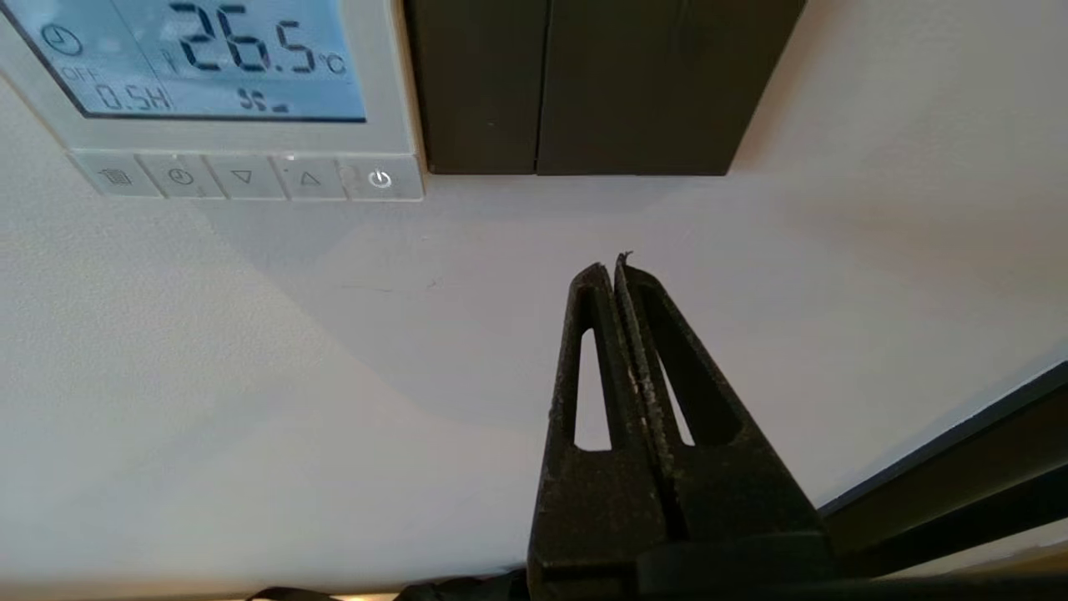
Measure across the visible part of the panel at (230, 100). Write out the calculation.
True size ≈ 8.4 cm
Edges: (26, 100), (409, 100)
Apparent size = 409 - 26 = 383 px
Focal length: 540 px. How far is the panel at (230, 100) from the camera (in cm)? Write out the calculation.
Distance = focal length * true size / apparent size = 540 * 8.4 / 383 = 11.8 cm
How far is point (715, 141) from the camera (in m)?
0.142
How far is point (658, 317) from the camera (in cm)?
11.3
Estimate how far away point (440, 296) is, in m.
0.206
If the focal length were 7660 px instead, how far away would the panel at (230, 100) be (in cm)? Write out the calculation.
Distance = focal length * true size / apparent size = 7660 * 8.4 / 383 = 168.0 cm
